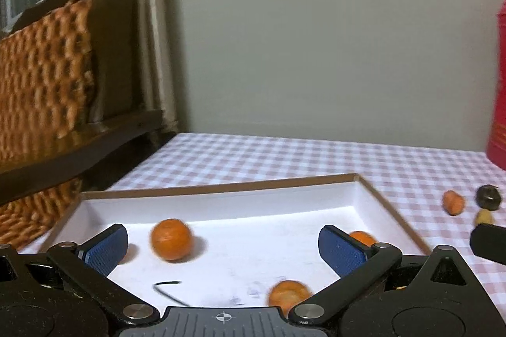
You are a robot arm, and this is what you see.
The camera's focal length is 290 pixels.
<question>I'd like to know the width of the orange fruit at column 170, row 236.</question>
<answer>Around 4.0 centimeters.</answer>
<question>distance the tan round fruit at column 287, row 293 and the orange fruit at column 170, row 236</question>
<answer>Around 11.8 centimeters.</answer>
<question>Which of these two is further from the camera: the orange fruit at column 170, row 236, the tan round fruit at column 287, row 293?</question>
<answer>The orange fruit.</answer>
